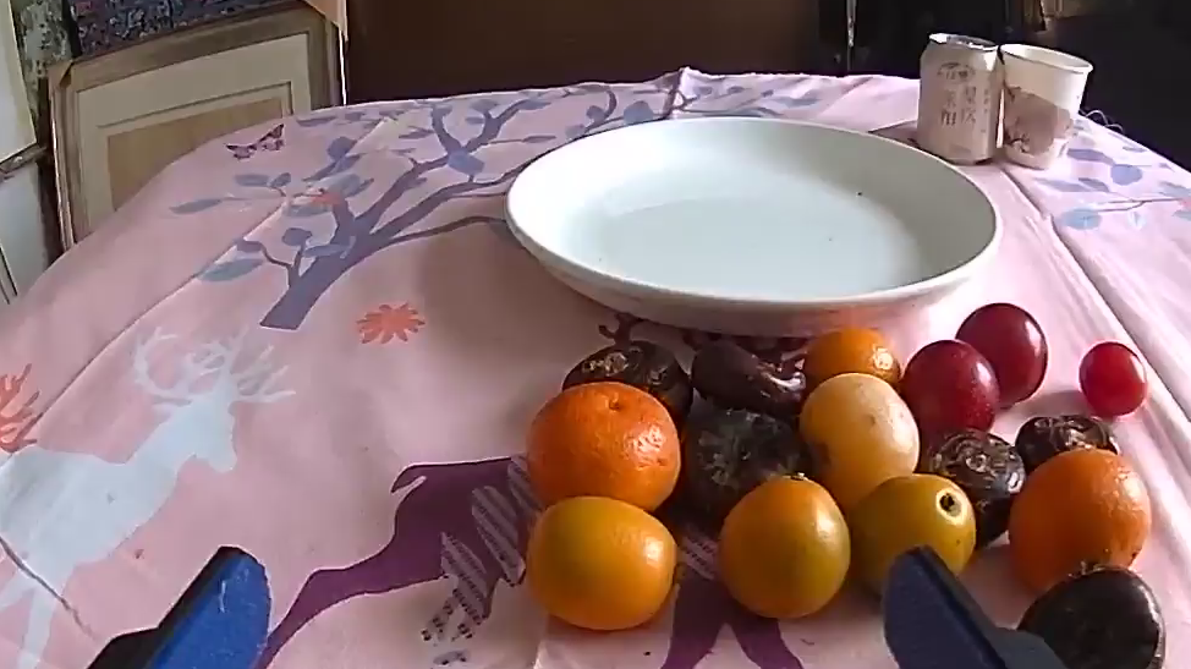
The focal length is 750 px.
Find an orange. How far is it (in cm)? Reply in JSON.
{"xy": [608, 438], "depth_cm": 21.3}
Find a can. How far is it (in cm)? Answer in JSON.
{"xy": [961, 69], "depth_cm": 45.9}
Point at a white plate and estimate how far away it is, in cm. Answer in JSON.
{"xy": [703, 223], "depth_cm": 40.4}
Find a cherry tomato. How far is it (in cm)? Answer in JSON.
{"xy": [1110, 372], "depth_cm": 24.2}
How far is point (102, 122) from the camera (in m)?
1.188
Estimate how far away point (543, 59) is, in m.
1.205
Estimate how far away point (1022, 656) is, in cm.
7.5
